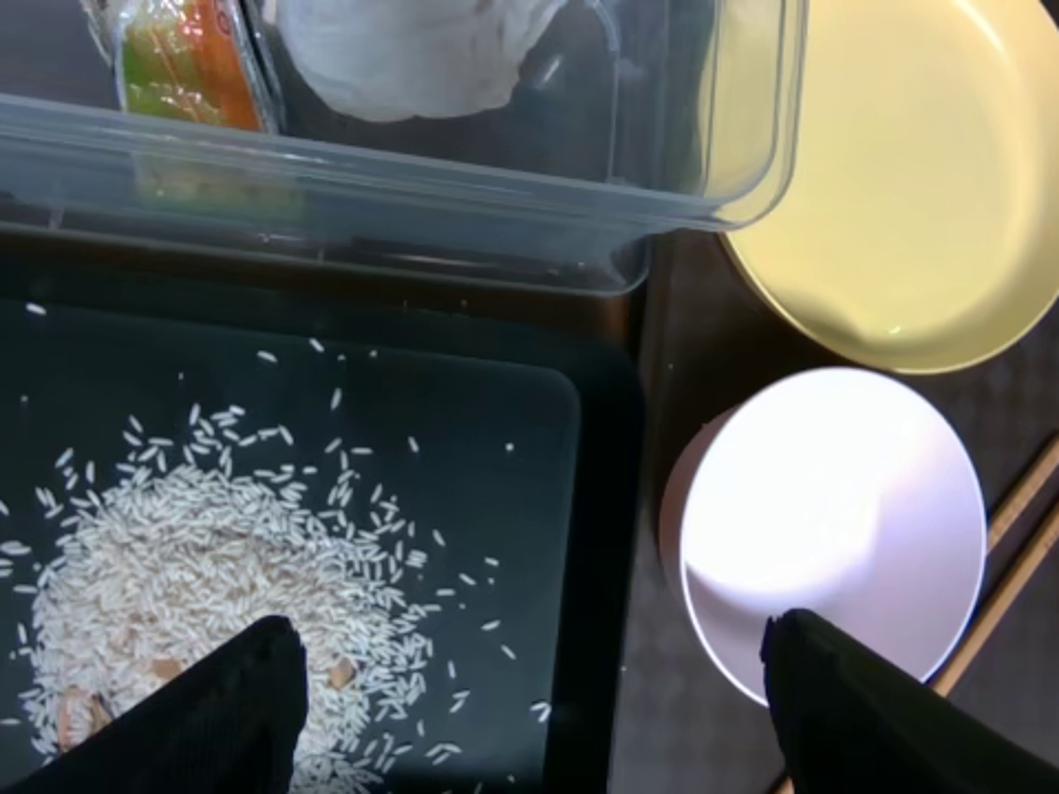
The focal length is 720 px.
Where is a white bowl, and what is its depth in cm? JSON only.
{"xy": [835, 503], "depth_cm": 28.8}
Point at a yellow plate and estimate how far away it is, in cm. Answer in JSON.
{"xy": [912, 250], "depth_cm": 30.5}
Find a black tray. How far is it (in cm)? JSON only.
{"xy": [142, 342], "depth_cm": 23.5}
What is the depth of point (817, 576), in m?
0.288
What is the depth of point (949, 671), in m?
0.307
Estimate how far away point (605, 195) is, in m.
0.167
